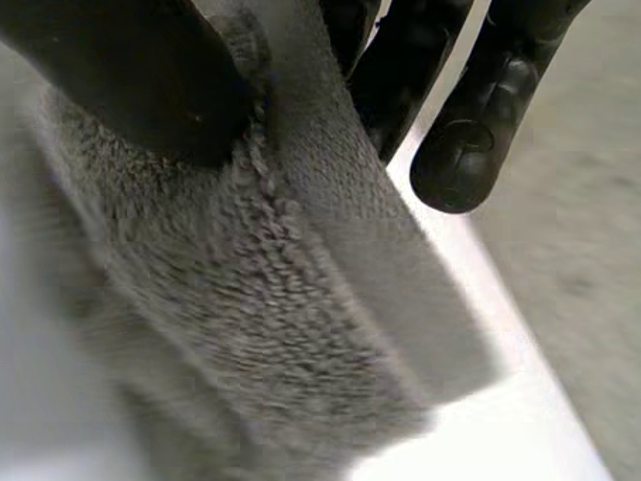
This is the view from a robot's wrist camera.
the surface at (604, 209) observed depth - 24.8 inches
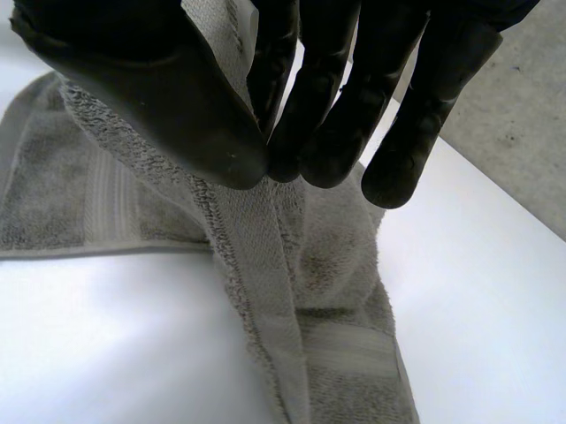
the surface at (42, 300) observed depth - 9.5 inches
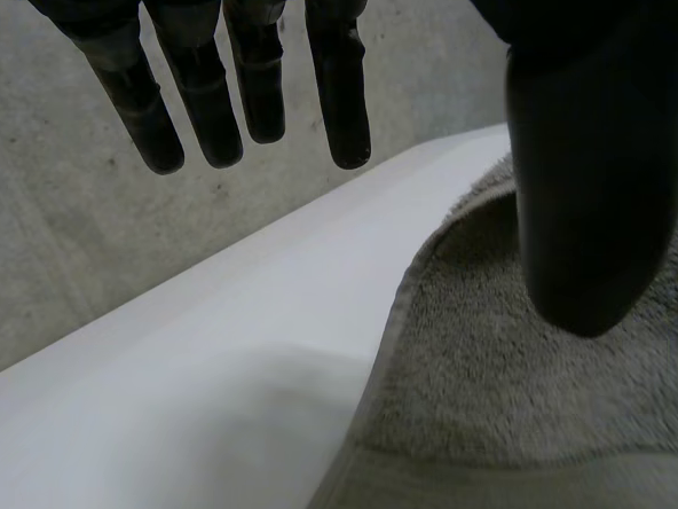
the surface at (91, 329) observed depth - 18.5 inches
